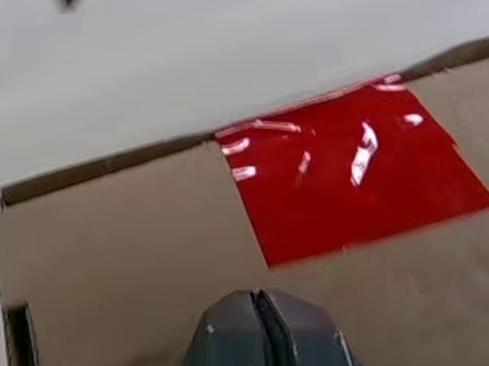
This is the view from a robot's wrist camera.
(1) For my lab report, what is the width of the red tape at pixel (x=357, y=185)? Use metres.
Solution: Something like 0.044 metres.
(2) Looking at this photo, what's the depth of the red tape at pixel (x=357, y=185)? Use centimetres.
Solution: 12.1 centimetres from the camera.
